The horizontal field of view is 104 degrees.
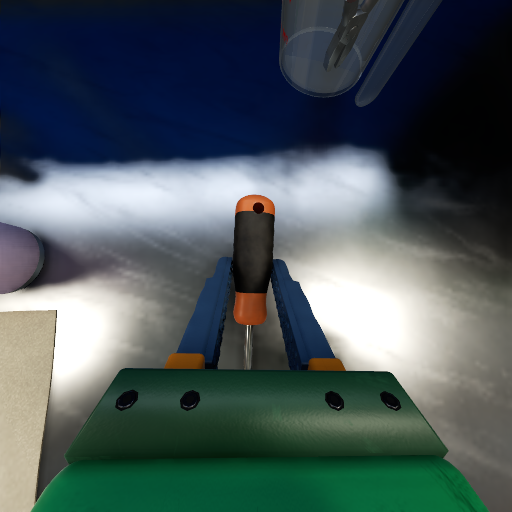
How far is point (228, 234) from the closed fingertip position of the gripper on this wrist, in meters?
0.052

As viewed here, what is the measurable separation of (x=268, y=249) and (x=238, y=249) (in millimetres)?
23

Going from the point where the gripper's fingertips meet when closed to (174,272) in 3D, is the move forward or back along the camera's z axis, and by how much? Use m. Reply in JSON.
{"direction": "forward", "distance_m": 0.027}

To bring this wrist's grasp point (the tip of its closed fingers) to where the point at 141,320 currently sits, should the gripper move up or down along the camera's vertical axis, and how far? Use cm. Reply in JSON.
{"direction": "down", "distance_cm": 5.2}

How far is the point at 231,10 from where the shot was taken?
0.249 metres

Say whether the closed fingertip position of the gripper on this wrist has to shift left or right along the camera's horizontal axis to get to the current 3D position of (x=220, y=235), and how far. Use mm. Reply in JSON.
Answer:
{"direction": "left", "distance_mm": 33}

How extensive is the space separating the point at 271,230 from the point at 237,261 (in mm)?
35

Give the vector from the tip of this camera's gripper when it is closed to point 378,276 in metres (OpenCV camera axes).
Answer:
(0.126, 0.011, 0.029)

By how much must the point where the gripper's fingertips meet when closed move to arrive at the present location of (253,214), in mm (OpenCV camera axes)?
(2, -41, -20)

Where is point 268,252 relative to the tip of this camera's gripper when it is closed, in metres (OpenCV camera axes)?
(0.013, -0.012, -0.018)

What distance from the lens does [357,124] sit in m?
0.225

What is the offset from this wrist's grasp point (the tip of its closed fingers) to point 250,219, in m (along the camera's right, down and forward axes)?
(0.000, -0.037, -0.020)

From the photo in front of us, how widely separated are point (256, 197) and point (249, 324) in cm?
9.6

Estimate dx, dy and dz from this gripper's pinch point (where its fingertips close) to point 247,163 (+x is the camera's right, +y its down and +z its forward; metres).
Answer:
(-0.006, -0.110, 0.047)

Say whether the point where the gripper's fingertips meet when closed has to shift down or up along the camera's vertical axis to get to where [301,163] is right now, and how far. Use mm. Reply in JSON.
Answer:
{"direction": "up", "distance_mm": 111}

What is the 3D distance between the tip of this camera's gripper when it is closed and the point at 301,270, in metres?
0.057

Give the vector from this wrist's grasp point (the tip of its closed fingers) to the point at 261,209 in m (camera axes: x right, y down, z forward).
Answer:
(0.008, -0.047, -0.010)

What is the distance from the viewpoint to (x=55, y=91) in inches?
8.94

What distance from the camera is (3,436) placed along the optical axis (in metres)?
0.169

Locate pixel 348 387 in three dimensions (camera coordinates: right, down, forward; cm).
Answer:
(2.6, 3.7, 5.5)
